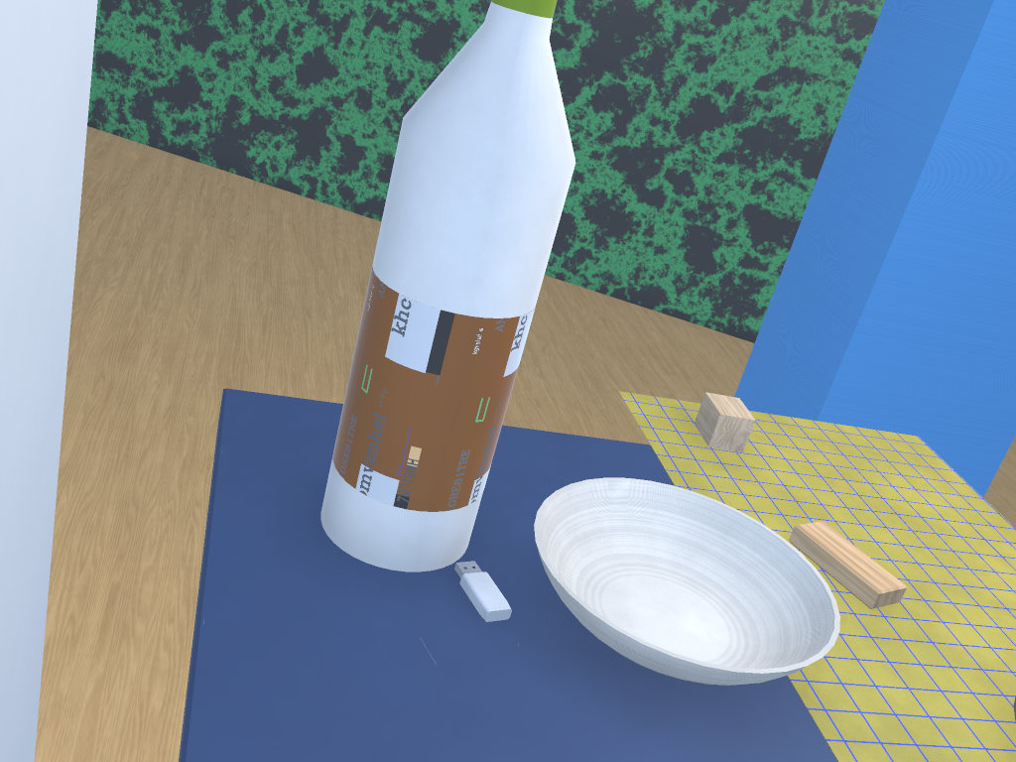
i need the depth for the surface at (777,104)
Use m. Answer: 3.213 metres
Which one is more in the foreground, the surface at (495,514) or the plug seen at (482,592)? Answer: the plug seen at (482,592)
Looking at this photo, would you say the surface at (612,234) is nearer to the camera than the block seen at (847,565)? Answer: no
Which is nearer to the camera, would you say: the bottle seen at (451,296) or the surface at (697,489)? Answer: the bottle seen at (451,296)
